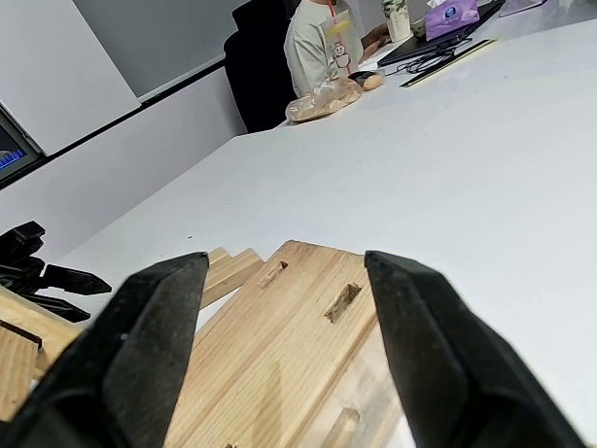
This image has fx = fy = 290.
If I'm looking through this camera, how far away is the spot at pixel 557,335 (inches)?
=> The camera is 5.9 inches from the spot at pixel 557,335.
The spot at pixel 339,85 from the spot at pixel 318,101, distance (inches)?
=> Roughly 2.4 inches.
dist the spot at pixel 264,370 to the spot at pixel 276,298 (inches)?
=> That's roughly 2.5 inches.
Let me know the depth of the spot at pixel 255,417. Report lengths in inches.
=> Approximately 6.4 inches.
i need the depth for the spot at pixel 318,101
Report lengths in inches.
=> Close to 27.9 inches.
Give the range difference of the spot at pixel 276,298 relative to the spot at pixel 264,370. Report lengths in inches.
=> Something like 2.1 inches.
